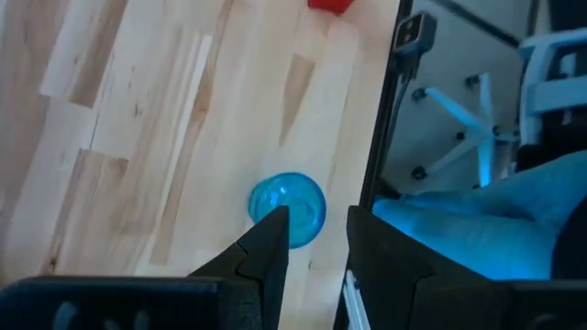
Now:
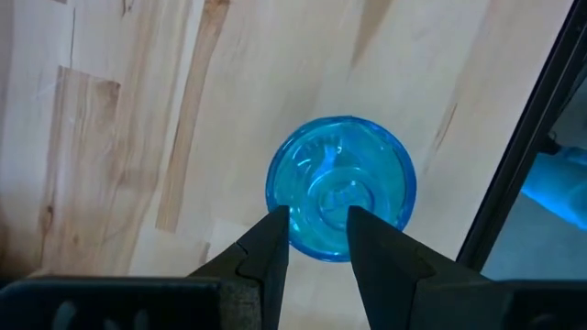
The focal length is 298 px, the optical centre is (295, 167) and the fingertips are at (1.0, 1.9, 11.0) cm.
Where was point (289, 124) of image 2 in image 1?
[245, 183]
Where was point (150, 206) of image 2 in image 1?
[146, 248]
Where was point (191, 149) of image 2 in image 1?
[179, 205]
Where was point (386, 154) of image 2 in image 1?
[311, 190]
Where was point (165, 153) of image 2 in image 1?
[160, 208]
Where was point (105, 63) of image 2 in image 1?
[118, 147]
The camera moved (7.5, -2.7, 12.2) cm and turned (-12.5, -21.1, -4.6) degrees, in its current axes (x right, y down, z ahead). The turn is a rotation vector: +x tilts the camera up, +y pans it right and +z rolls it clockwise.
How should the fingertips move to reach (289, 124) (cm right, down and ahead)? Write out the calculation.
Match in image 1: (245, 183)
Lens distortion: small
Without the rotation = (245, 183) rotated by (12.5, 21.1, 4.6) degrees = (358, 117)
Shift in x = 358 - 289 = 69 px
Pixels from centre = 358 - 295 = 63 px
Depth = (focal length * move right - pixels from centre * move ahead) / shift = (298 * 7.5 - 63 * 12.2) / 69 = (2235 - 768.6) / 69 = 1466.4 / 69 = 21.3 cm
Right of the camera = (x - centre x) * depth / focal length = (289 - 295) * 21.3 / 298 = -0.4 cm
Down from the camera = (y - centre y) * depth / focal length = (124 - 167) * 21.3 / 298 = -3.1 cm
Offset = (right, down, depth) - fingertips = (-0.4, -3.1, 21.3) - (1.0, 1.9, 11.0) = (-1.4, -5.0, 10.3) cm
Would closing now pinch that exact spot? no
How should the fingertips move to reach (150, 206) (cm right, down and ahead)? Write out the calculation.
Match in image 1: (146, 248)
Lens distortion: small
Without the rotation = (146, 248) rotated by (12.5, 21.1, 4.6) degrees = (266, 169)
Shift in x = 266 - 150 = 116 px
Pixels from centre = 266 - 295 = -29 px
Depth = (focal length * move right - pixels from centre * move ahead) / shift = (298 * 7.5 - (-29) * 12.2) / 116 = (2235 - (-353.8)) / 116 = 2588.8 / 116 = 22.3 cm
Right of the camera = (x - centre x) * depth / focal length = (150 - 295) * 22.3 / 298 = -10.9 cm
Down from the camera = (y - centre y) * depth / focal length = (206 - 167) * 22.3 / 298 = 2.9 cm
Offset = (right, down, depth) - fingertips = (-10.9, 2.9, 22.3) - (1.0, 1.9, 11.0) = (-11.9, 1.0, 11.3) cm
Would closing now pinch that exact spot? no
